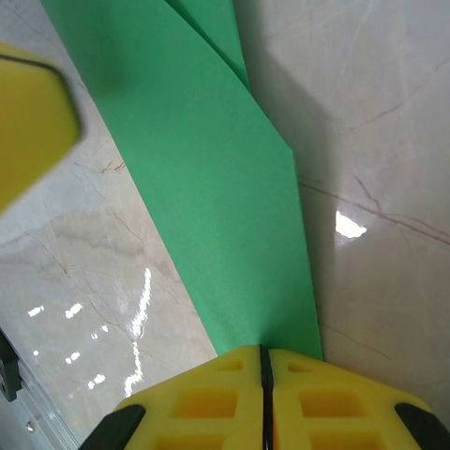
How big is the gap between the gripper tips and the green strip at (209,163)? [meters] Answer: About 0.053 meters.
